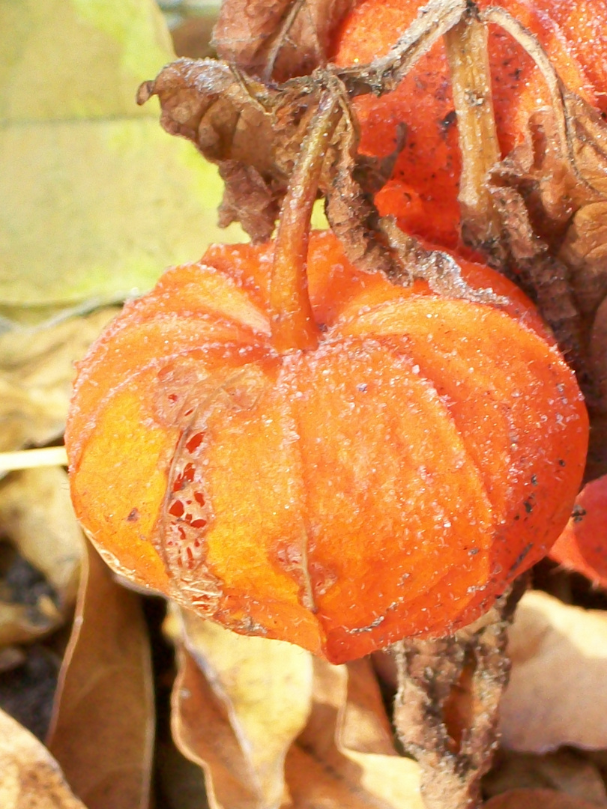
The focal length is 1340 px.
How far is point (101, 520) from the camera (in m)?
0.135
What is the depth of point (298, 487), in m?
0.125
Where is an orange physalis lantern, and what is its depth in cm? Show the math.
Location: (324, 443)
Edge pixels: (70, 418), (579, 467)
Apparent size = sqrt((579 - 70)**2 + (467 - 418)**2) = 511 px
Physical size ~ 5.0 cm
Distance = focal length * physical size / apparent size = 1340 * 5.0 / 511 = 13.1 cm
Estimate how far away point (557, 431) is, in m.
0.133
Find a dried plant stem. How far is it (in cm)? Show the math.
Location: (296, 235)
Edge pixels: (282, 352), (327, 90)
Apparent size = sqrt((327 - 282)**2 + (352 - 90)**2) = 266 px
Physical size ~ 2.6 cm
Distance = focal length * physical size / apparent size = 1340 * 2.6 / 266 = 13.1 cm
